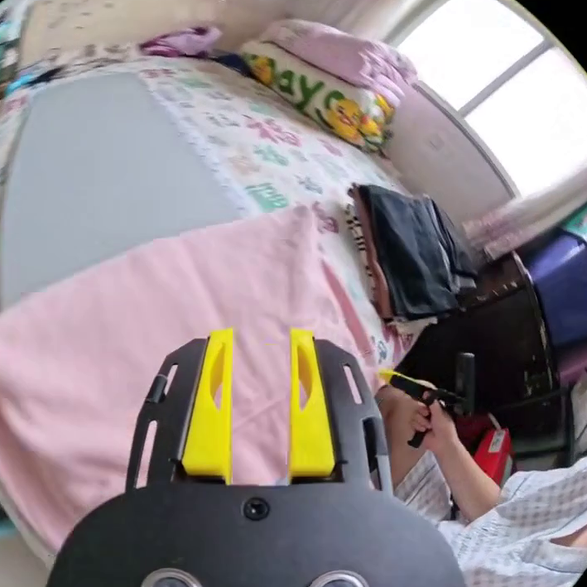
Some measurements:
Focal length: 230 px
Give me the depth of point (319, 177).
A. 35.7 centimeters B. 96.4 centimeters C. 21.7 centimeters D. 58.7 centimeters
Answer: D
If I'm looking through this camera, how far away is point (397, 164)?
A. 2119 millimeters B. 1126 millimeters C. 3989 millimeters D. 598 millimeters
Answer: B
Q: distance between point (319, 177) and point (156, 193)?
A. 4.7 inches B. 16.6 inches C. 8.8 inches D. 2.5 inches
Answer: B
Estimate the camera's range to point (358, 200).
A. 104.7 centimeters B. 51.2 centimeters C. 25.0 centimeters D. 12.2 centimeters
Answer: B
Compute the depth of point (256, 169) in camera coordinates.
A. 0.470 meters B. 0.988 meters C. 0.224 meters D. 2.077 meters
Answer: A
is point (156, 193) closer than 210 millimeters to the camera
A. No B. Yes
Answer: A
